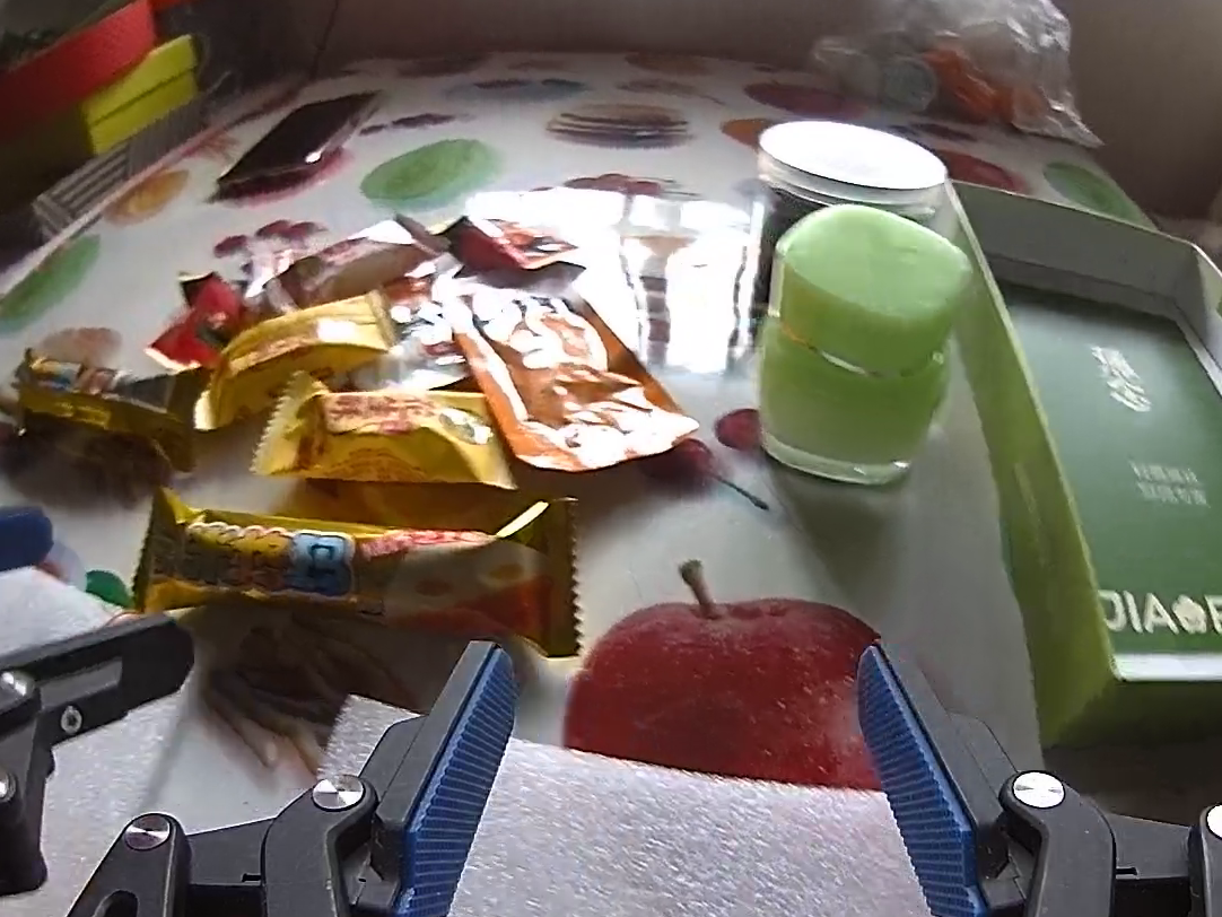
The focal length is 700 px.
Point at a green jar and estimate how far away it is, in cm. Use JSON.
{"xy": [856, 359], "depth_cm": 16.7}
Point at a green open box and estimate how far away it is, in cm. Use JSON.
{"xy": [1189, 439], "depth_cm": 21.7}
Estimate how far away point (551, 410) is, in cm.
20.4
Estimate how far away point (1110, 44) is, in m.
0.498
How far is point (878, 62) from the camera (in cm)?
47.3
